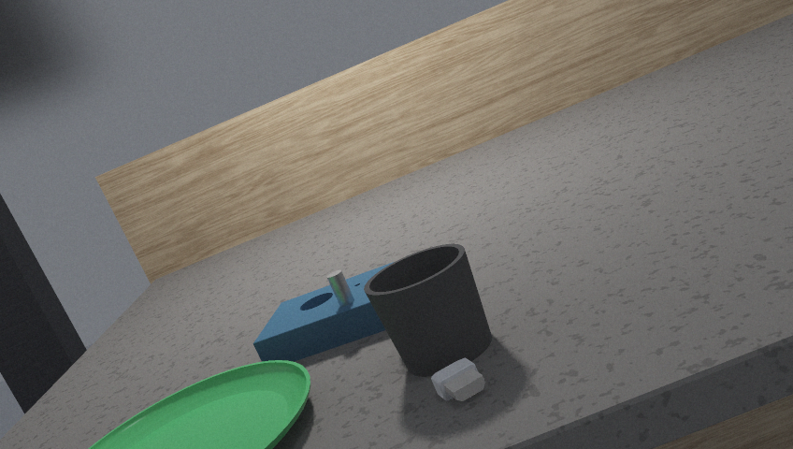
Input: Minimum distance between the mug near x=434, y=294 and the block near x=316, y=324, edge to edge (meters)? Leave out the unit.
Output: 0.03
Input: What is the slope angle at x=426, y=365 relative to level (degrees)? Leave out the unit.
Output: 85
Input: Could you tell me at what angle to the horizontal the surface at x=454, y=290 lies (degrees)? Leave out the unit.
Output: 85
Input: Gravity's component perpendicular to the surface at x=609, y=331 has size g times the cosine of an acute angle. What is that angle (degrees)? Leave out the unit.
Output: 0
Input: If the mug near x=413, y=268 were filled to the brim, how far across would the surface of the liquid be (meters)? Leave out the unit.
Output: 0.06
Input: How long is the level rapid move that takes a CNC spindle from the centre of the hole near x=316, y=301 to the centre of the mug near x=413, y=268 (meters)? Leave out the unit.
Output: 0.18
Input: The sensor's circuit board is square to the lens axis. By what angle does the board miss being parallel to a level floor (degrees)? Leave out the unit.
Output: 77
